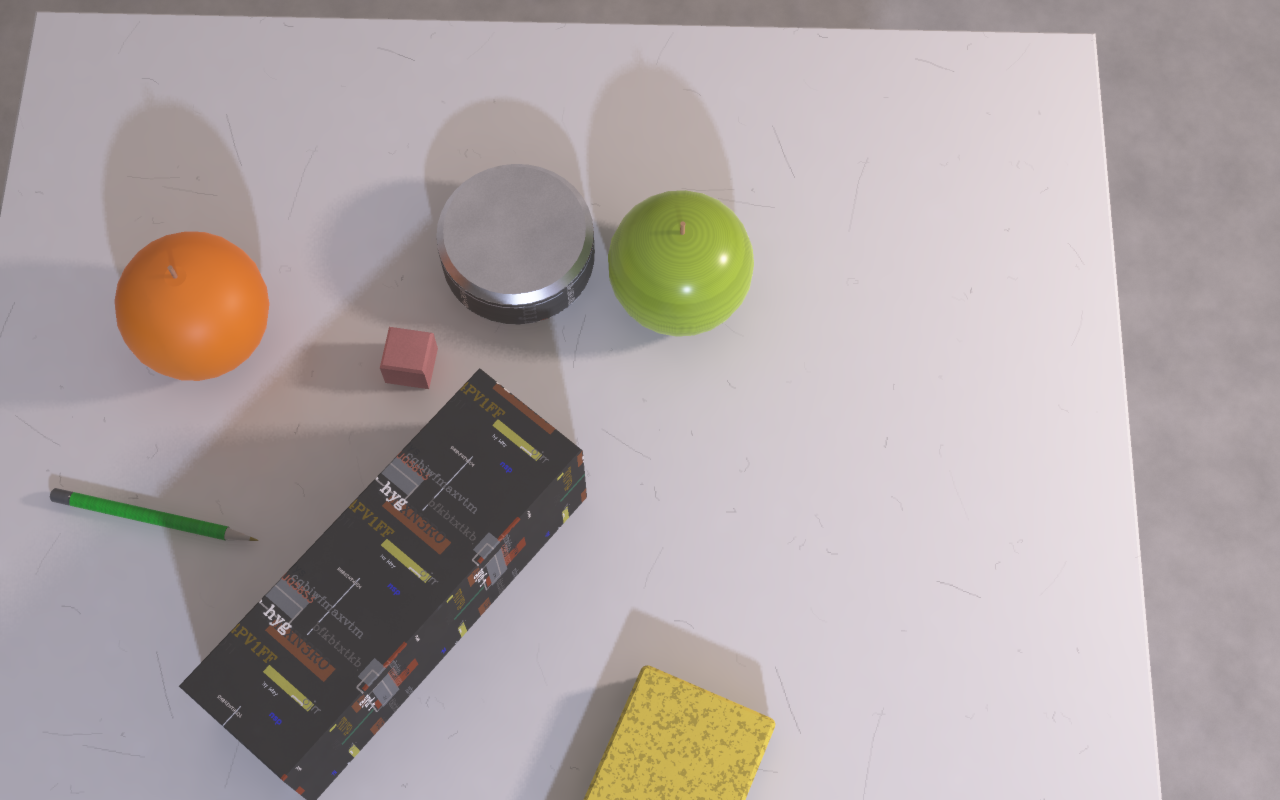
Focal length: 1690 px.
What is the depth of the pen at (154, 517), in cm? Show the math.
Physical size: about 11.2 cm
Endpoints: (50, 494), (257, 540)
Apparent size = sqrt((257 - 50)^2 + (540 - 494)^2) = 212 px
Distance = focal length * physical size / apparent size = 1690 * 11.2 / 212 = 89.3 cm
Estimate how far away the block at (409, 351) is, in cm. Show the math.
Physical size: about 3.0 cm
Endpoints: (404, 385), (413, 330)
Apparent size = sqrt((413 - 404)^2 + (385 - 330)^2) = 56 px
Distance = focal length * physical size / apparent size = 1690 * 3.0 / 56 = 90.5 cm
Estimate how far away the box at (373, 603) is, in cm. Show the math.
Physical size: about 20.7 cm
Endpoints: (245, 745), (542, 418)
Apparent size = sqrt((542 - 245)^2 + (745 - 418)^2) = 442 px
Distance = focal length * physical size / apparent size = 1690 * 20.7 / 442 = 79.1 cm
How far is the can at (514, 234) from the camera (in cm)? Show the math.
Physical size: about 8.9 cm
Endpoints: (497, 166), (536, 321)
Apparent size = sqrt((536 - 497)^2 + (321 - 166)^2) = 160 px
Distance = focal length * physical size / apparent size = 1690 * 8.9 / 160 = 94.0 cm
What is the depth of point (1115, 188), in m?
1.799
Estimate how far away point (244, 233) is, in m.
0.952
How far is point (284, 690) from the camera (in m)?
0.782
